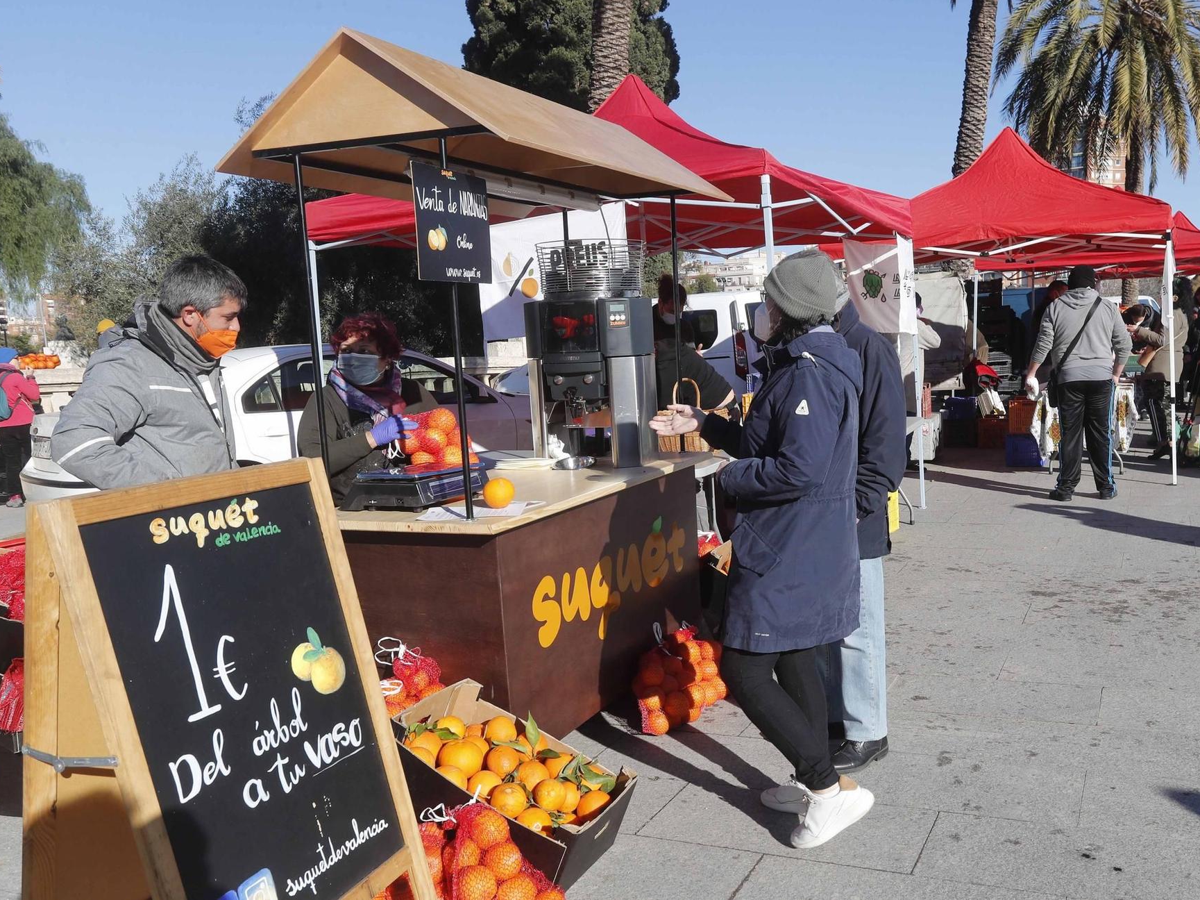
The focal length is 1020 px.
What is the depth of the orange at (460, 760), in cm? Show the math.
Endpoints: (441, 748), (482, 765)
True size ≈ 13.6 cm
Size in the image = √((482 - 441)² + (765 - 748)²) = 44 px
Depth = focal length × true size / size in the image = 1020 × 13.6 / 44 = 315.3 cm
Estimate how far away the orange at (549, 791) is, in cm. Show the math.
Endpoints: (549, 776), (549, 811)
True size ≈ 10.6 cm
Size in the image = 811 - 776 = 35 px
Depth = focal length × true size / size in the image = 1020 × 10.6 / 35 = 308.9 cm
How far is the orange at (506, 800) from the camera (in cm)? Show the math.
Endpoints: (488, 800), (528, 800)
True size ≈ 11.8 cm
Size in the image = 528 - 488 = 40 px
Depth = focal length × true size / size in the image = 1020 × 11.8 / 40 = 300.9 cm
